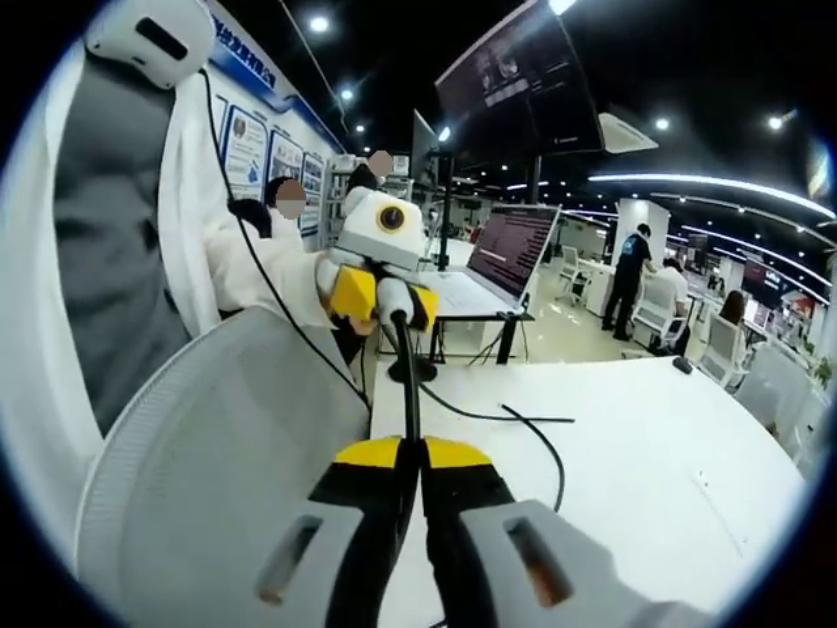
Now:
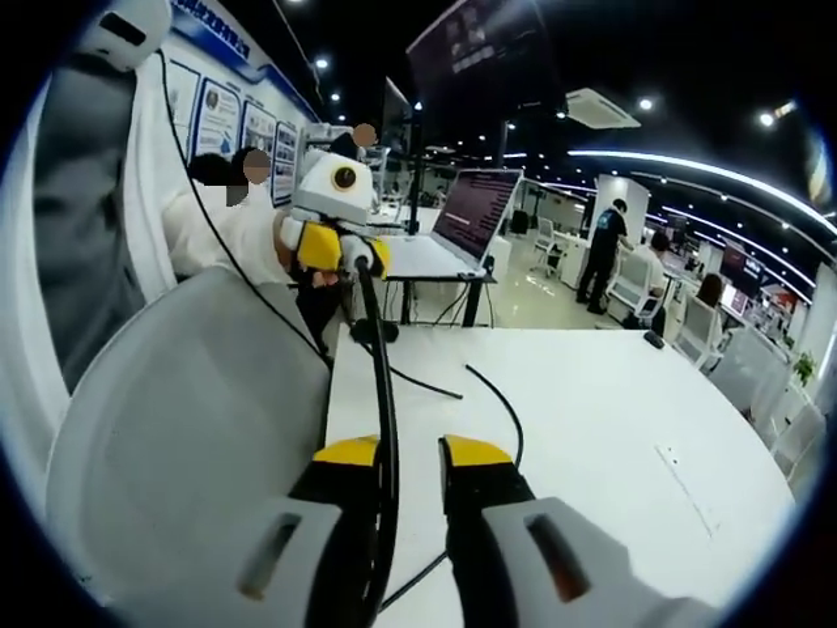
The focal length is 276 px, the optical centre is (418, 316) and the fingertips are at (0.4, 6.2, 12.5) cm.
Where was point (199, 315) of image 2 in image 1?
[245, 355]
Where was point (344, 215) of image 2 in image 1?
[390, 258]
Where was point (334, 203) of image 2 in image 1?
[380, 246]
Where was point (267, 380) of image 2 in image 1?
[311, 423]
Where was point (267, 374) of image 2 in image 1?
[311, 417]
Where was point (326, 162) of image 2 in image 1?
[371, 202]
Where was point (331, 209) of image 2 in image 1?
[376, 253]
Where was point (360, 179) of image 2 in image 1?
[408, 220]
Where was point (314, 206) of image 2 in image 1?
[358, 248]
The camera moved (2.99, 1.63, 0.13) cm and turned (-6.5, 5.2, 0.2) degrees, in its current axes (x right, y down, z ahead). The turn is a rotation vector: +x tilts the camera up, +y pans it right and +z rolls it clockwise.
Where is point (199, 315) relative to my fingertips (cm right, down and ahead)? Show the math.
Match in image 1: (245, 355)
Lens distortion: too large to triangulate
Depth by eye ~ 21.1 cm
Right of the camera ~ -21.7 cm
Down from the camera ~ 0.0 cm
From the fingertips = (right, down, depth) - fingertips = (-21.7, 0.0, 21.1) - (0.4, 6.2, 12.5) = (-22.1, -6.2, 8.6) cm
Between the fingers? no
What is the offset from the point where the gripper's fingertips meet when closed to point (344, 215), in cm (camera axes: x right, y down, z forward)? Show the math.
Match in image 1: (390, 258)
Lens distortion: too large to triangulate
Depth by eye ~ 23.7 cm
Right of the camera ~ -6.8 cm
Down from the camera ~ -9.3 cm
From the fingertips = (right, down, depth) - fingertips = (-6.8, -9.3, 23.7) - (0.4, 6.2, 12.5) = (-7.2, -15.5, 11.2) cm
Between the fingers? no
